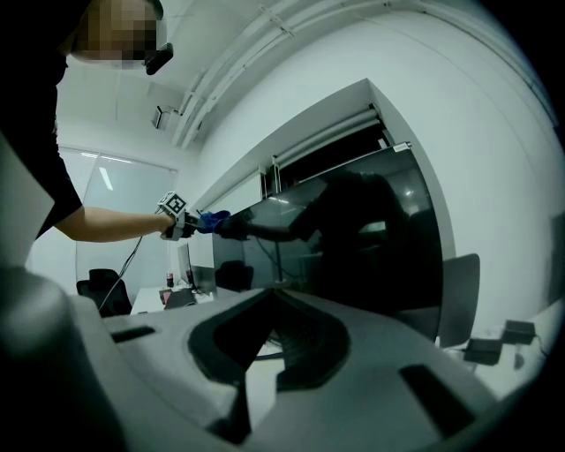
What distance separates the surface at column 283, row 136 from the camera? around 0.732 m
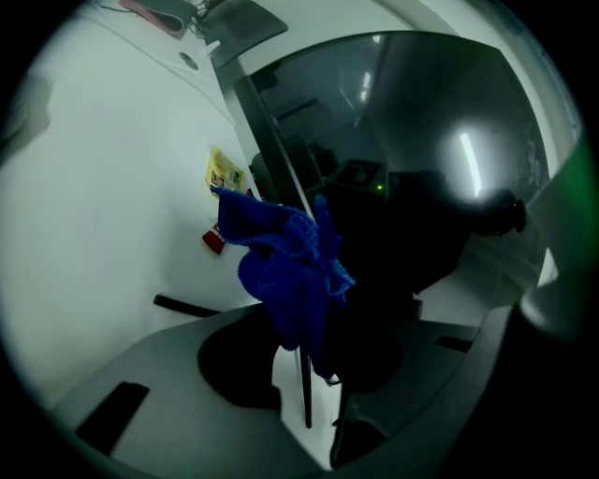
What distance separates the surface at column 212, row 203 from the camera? around 0.162 m
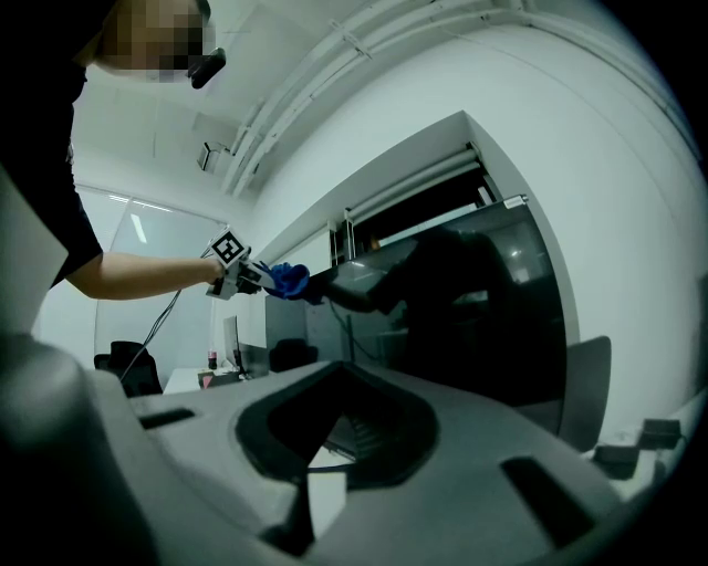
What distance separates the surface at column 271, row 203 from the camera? around 1.428 m
